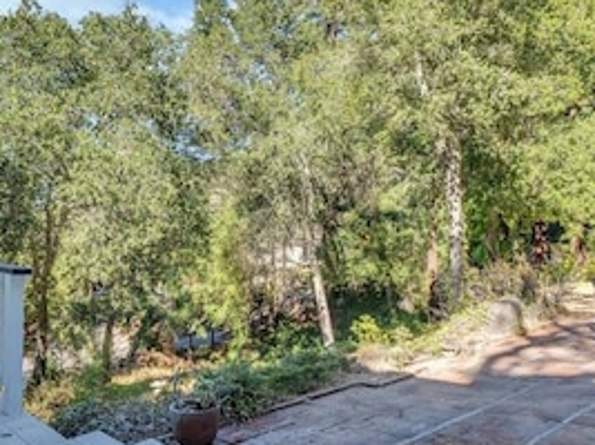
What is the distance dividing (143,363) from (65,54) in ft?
22.9

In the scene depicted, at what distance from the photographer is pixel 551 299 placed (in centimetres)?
1064

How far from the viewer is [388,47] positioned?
9.73m

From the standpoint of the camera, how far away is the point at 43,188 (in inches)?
382

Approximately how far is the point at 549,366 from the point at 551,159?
4195mm

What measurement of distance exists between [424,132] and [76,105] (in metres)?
5.96

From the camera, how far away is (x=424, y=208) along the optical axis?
12.8 meters

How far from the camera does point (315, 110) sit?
11550 mm

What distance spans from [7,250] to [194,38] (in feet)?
23.9

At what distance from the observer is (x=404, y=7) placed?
30.5 ft

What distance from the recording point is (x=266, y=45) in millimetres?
14891

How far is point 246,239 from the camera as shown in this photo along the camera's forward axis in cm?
1296

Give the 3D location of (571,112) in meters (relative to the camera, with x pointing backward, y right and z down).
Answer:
(-12.30, 5.12, -2.08)

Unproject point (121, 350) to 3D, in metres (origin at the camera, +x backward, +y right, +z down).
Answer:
(-13.10, -3.90, 2.82)

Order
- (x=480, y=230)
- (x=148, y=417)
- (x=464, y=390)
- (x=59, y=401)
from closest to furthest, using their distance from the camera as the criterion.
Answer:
(x=148, y=417) < (x=464, y=390) < (x=59, y=401) < (x=480, y=230)

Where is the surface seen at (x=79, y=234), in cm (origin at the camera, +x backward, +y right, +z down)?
(-1012, -374, 21)

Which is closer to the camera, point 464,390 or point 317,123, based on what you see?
point 464,390

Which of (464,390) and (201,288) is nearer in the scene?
(464,390)

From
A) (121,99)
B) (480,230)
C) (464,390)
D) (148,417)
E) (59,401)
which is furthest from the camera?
(480,230)

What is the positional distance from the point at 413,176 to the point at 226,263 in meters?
4.24

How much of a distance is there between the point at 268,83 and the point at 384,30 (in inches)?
155

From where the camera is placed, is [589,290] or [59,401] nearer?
[59,401]

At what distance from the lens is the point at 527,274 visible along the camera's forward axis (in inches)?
439
